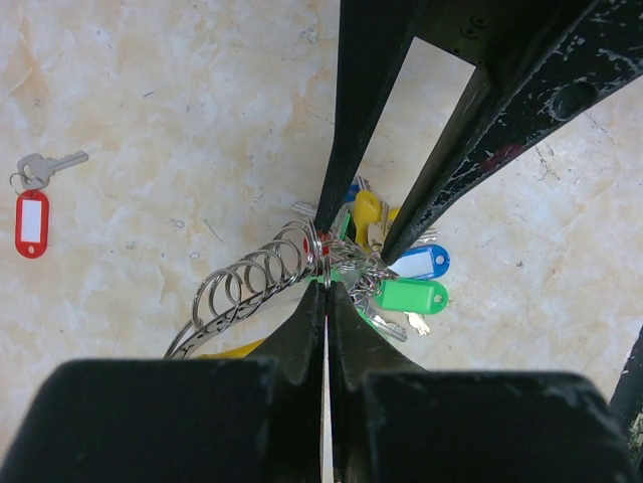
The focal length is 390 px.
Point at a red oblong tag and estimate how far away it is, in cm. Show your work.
Location: (32, 205)
Opposite edges: (31, 258), (33, 190)
Apparent size = sqrt((33 - 31)^2 + (258 - 190)^2) = 68 px
True size ≈ 4.8 cm
Depth = focal length * true size / apparent size = 390 * 4.8 / 68 = 27.5 cm
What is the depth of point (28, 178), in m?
0.28
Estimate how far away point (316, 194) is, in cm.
26.2
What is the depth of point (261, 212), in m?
0.27
